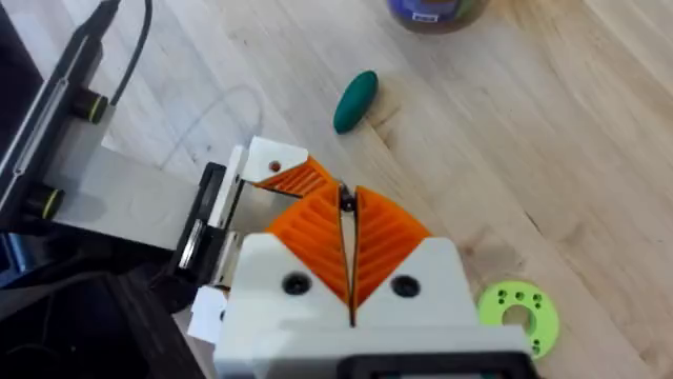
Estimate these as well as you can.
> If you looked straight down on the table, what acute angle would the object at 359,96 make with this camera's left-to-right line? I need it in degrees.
Roughly 60 degrees
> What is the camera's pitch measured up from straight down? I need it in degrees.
Roughly 11 degrees
